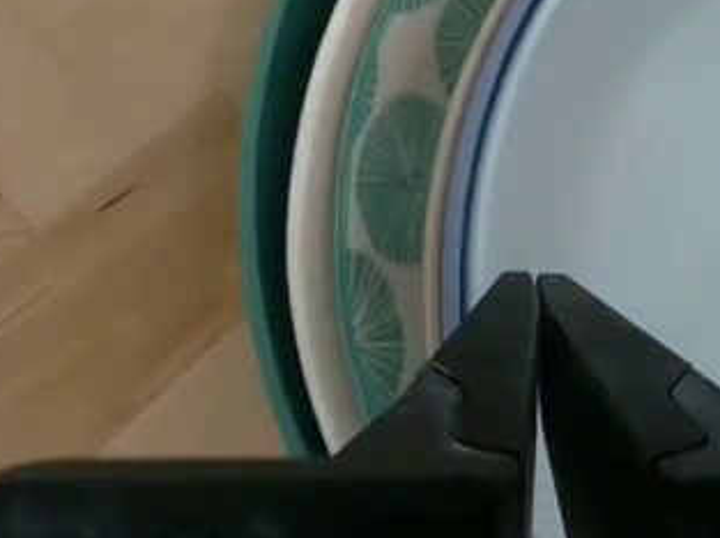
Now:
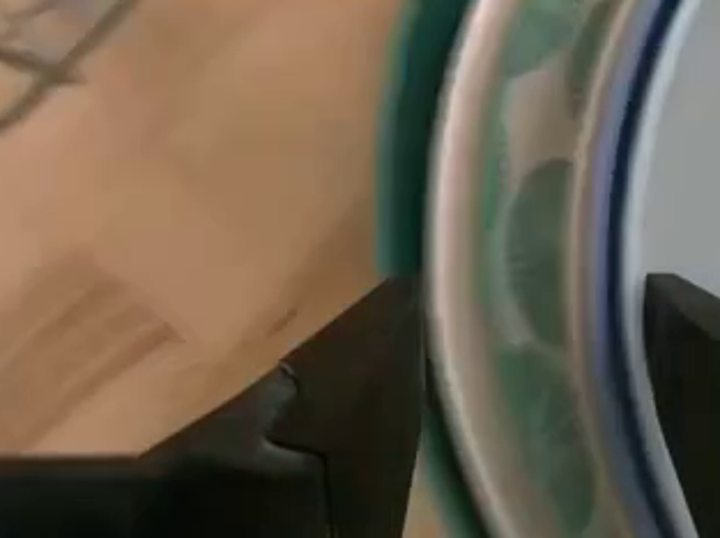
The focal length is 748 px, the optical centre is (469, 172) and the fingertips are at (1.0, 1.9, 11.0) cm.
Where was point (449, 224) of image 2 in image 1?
[319, 132]
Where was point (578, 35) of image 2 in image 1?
out of view
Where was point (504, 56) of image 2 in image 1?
out of view
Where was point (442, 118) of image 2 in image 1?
[326, 34]
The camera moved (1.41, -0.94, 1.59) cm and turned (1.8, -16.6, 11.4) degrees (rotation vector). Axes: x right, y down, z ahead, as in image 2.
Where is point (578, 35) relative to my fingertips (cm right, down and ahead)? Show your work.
In image 1: out of view, so can't triangulate
Estimated depth ~ 13.0 cm
Right of the camera = (x - centre x) * depth / focal length = (578 - 469) * 13.0 / 748 = 1.9 cm
Down from the camera = (y - centre y) * depth / focal length = (35 - 172) * 13.0 / 748 = -2.4 cm
From the fingertips = (right, down, depth) - fingertips = (1.9, -2.4, 13.0) - (1.0, 1.9, 11.0) = (0.9, -4.3, 2.0) cm
Between the fingers? no
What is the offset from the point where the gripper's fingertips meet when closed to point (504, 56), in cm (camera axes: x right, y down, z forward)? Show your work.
In image 1: out of view, so can't triangulate
Estimated depth ~ 12.7 cm
Right of the camera = (x - centre x) * depth / focal length = (504 - 469) * 12.7 / 748 = 0.6 cm
Down from the camera = (y - centre y) * depth / focal length = (56 - 172) * 12.7 / 748 = -2.0 cm
From the fingertips = (right, down, depth) - fingertips = (0.6, -2.0, 12.7) - (1.0, 1.9, 11.0) = (-0.4, -3.9, 1.7) cm
Between the fingers? no
